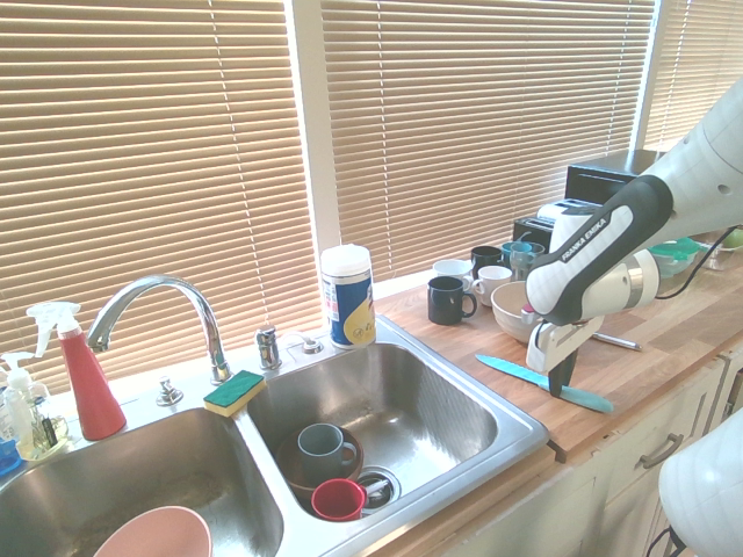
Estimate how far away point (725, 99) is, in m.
0.424
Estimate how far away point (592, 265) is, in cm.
54.5
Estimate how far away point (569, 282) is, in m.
0.582
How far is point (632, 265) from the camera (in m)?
0.616
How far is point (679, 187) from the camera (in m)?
0.458
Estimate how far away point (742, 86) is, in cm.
40.5
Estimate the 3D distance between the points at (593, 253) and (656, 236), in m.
0.070
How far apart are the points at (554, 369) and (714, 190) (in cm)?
43.8
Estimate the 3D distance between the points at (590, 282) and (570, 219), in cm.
15.7
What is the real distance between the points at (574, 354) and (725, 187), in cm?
44.8
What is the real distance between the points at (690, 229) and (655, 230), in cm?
3.2
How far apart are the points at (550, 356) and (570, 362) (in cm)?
11.4
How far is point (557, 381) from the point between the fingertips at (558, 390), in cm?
5.1
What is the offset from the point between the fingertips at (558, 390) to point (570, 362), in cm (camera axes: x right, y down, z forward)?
1.2, -5.6, -2.2
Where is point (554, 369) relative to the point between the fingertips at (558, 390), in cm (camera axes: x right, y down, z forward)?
-2.8, -4.8, -4.8
